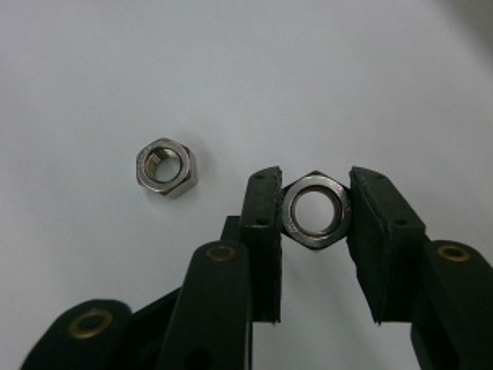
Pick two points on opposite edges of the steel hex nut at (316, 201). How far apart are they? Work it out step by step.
Physical span ≈ 2.0 cm
Edge pixels: (316, 172), (316, 249)
Span in pixels = 249 − 172 = 77 px
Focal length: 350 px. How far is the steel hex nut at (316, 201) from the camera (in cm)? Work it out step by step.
Depth = focal length × physical span ÷ span in pixels = 350 × 2.0 ÷ 77 = 9.1 cm
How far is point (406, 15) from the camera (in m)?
0.166
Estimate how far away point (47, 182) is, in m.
0.144
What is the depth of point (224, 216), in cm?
14.3
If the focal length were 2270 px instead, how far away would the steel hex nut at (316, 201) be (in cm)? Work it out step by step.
Depth = focal length × physical span ÷ span in pixels = 2270 × 2.0 ÷ 77 = 59.0 cm
